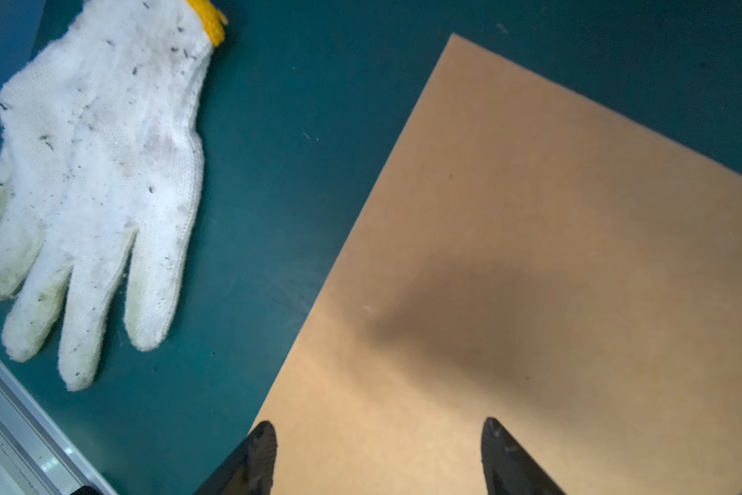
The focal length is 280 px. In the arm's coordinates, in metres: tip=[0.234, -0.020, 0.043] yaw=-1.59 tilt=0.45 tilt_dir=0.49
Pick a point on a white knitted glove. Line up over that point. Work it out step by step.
White knitted glove: at (90, 176)
Going straight down, the gripper lands at: (394, 375)
Error right in the picture ≈ -0.170 m
Error up in the picture ≈ 0.093 m
Picture right, in the arm's axes = (cos(yaw), sin(yaw)) = (cos(-1.59), sin(-1.59)) = (-0.019, -1.000)
Picture up, in the arm's axes = (-sin(yaw), cos(yaw)) = (1.000, -0.019)
Move = error right · picture right + error up · picture up = -0.170 · (-0.019, -1.000) + 0.093 · (1.000, -0.019) = (0.096, 0.168) m
New position = tip + move = (0.234, -0.020) + (0.096, 0.168) = (0.330, 0.148) m
Length of the move = √(0.096² + 0.168²) = 0.193 m
Lined up before moving (within 0.02 m)? 0.193 ≥ 0.02, so no
